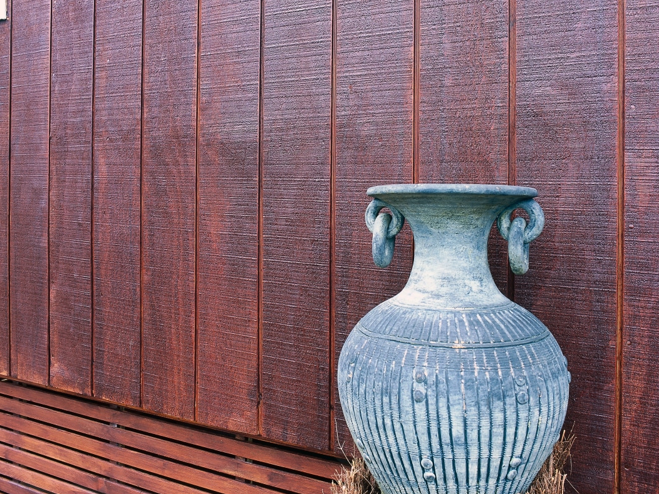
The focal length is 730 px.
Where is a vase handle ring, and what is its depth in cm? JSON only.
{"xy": [520, 233], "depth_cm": 104.0}
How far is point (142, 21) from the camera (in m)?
1.63
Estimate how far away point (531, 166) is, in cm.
118.9
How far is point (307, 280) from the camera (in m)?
1.38
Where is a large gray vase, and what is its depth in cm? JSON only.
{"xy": [451, 365], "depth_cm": 94.4}
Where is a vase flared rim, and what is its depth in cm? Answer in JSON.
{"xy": [452, 189], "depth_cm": 98.9}
